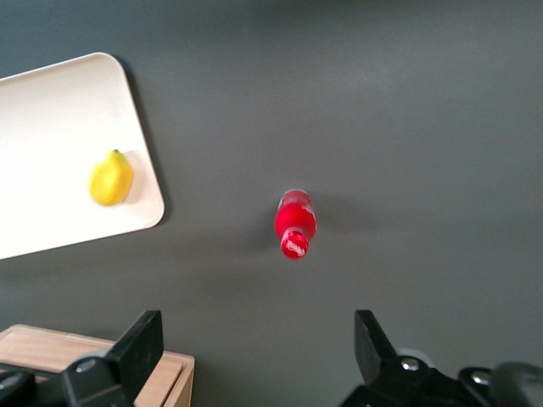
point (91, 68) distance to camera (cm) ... 47.4
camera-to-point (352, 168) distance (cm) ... 48.3
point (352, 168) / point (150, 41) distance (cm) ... 34.3
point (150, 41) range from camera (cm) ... 46.3
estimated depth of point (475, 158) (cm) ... 47.1
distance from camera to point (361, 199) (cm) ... 49.1
